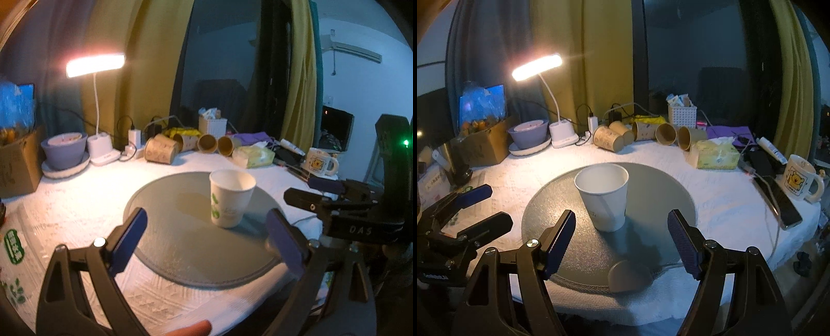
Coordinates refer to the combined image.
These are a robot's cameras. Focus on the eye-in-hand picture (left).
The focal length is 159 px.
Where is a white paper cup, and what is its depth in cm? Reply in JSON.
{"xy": [232, 199], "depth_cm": 21.7}
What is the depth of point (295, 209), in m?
0.311
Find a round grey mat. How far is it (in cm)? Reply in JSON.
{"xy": [181, 248], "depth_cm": 20.5}
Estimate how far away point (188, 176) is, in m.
0.408
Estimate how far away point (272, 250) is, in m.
0.200
